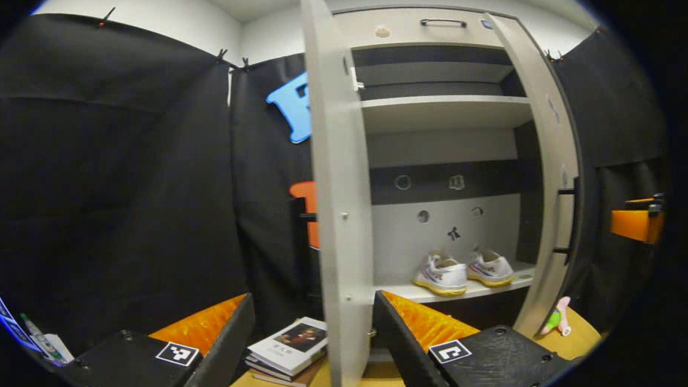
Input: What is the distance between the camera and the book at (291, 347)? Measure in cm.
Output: 55.3 centimeters
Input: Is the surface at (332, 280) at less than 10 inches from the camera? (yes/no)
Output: yes
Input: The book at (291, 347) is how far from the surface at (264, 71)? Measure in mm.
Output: 1280 millimeters
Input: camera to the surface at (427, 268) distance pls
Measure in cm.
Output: 49.7 centimeters
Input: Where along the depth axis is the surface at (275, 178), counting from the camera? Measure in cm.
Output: 98.4 centimeters
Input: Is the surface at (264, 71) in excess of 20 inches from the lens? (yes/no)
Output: yes
